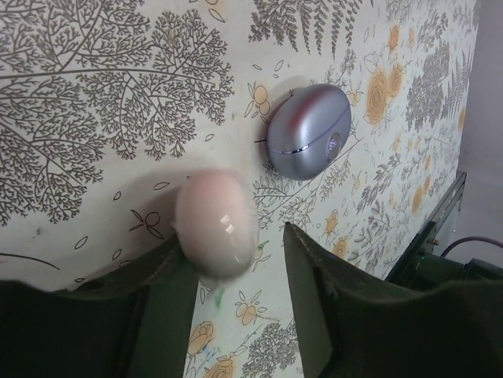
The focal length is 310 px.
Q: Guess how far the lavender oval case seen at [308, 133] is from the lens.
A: 16.0 centimeters
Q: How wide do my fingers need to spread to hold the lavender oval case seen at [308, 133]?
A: 5.9 centimeters
